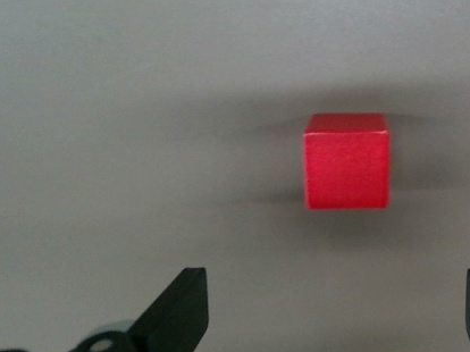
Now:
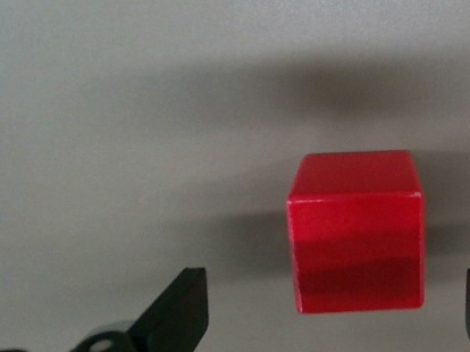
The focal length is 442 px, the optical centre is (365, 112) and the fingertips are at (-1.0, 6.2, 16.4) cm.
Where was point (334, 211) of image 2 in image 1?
[333, 140]
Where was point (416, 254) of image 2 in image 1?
[384, 171]
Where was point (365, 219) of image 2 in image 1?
[352, 146]
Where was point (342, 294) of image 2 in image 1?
[335, 195]
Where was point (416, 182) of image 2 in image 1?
[385, 125]
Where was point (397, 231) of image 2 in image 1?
[372, 155]
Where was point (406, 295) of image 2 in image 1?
[377, 198]
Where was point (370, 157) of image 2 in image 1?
[358, 116]
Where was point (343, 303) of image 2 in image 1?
[336, 202]
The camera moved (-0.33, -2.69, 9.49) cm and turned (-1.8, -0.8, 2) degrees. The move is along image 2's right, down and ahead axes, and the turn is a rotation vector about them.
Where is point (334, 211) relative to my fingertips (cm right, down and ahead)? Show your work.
In image 1: (333, 140)
Lens distortion: small
Without the rotation = (333, 140) rotated by (1.8, 0.8, -2) degrees = (340, 127)
Shift in y = 127 - 211 = -84 px
Pixels from centre = 127 - 112 = 15 px
Depth = (focal length × move down - pixels from centre × move ahead) / shift = (442 × (-2.69) - 15 × 9.49) / (-84) = (-1188.98 - 142.35) / (-84) = -1331.33 / (-84) = 15.8 cm
Right of the camera = (x - centre x) × depth / focal length = (334 - 365) × 15.8 / 442 = -1.1 cm
Down from the camera = (y - centre y) × depth / focal length = (211 - 112) × 15.8 / 442 = 3.5 cm
Offset = (right, down, depth) - fingertips = (-1.1, 3.5, 15.8) - (-1.0, 6.2, 16.4) = (-0.1, -2.7, -0.6) cm
Between the fingers? no
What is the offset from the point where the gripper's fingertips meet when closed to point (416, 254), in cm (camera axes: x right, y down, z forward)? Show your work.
In image 1: (384, 171)
Lens distortion: small
Without the rotation = (384, 171) rotated by (1.8, 0.8, -2) degrees = (392, 156)
Shift in y = 156 - 254 = -98 px
Pixels from centre = 156 - 112 = 44 px
Depth = (focal length × move down - pixels from centre × move ahead) / shift = (442 × (-2.69) - 44 × 9.49) / (-98) = (-1188.98 - 417.56) / (-98) = -1606.54 / (-98) = 16.4 cm
Right of the camera = (x - centre x) × depth / focal length = (416 - 365) × 16.4 / 442 = 1.9 cm
Down from the camera = (y - centre y) × depth / focal length = (254 - 112) × 16.4 / 442 = 5.3 cm
Offset = (right, down, depth) - fingertips = (1.9, 5.3, 16.4) - (-1.0, 6.2, 16.4) = (2.9, -0.9, 0.0) cm
Between the fingers? maybe
